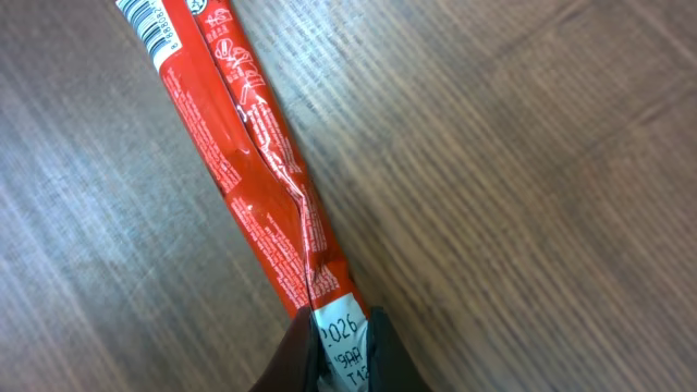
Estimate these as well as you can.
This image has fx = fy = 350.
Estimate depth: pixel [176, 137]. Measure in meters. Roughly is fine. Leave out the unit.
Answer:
0.11
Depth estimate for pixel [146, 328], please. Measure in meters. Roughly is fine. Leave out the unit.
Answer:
0.10
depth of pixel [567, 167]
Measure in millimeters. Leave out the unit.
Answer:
96
